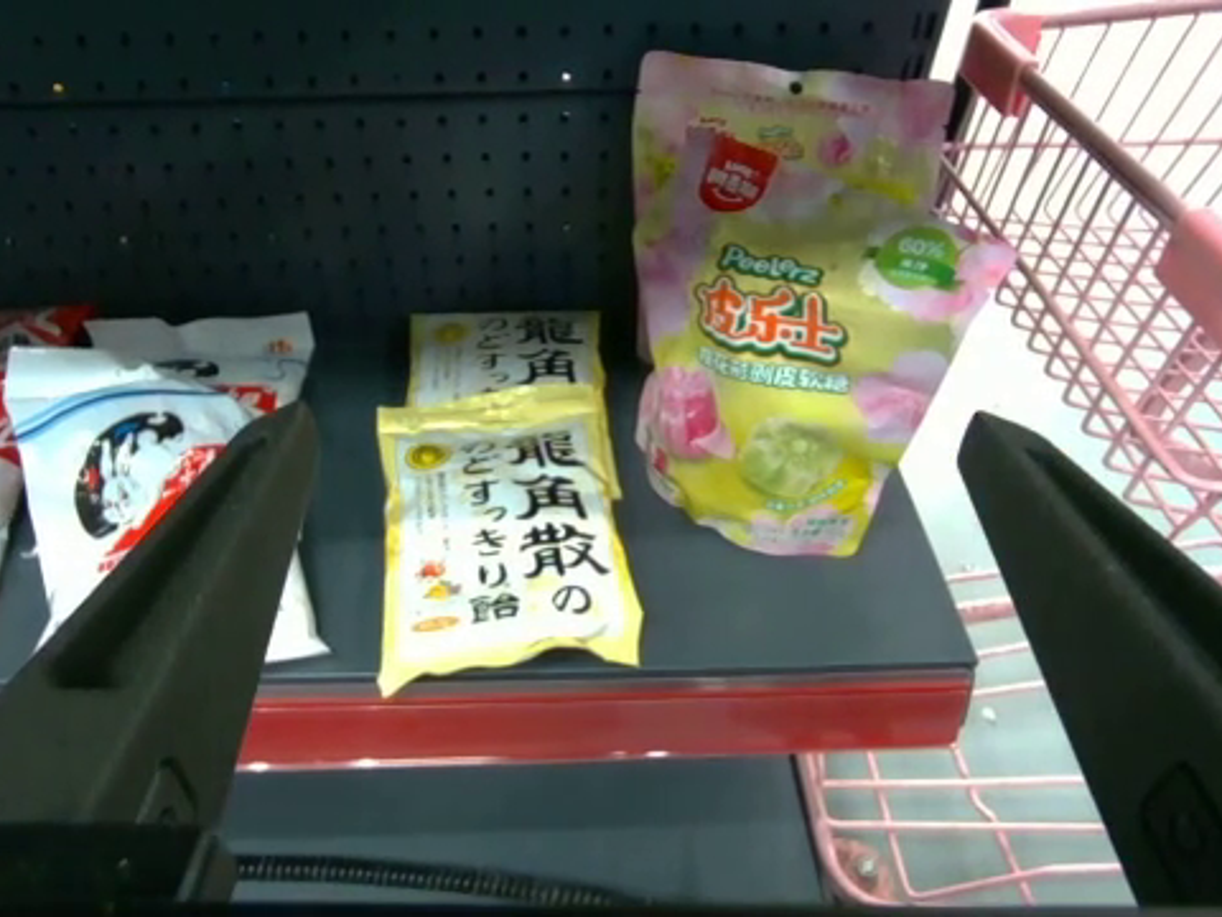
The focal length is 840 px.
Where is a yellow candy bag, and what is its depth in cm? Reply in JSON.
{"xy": [507, 561], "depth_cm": 41.2}
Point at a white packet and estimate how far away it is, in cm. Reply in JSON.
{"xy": [128, 429], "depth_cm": 41.8}
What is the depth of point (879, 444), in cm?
39.2
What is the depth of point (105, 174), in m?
0.496
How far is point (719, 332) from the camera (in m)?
0.397
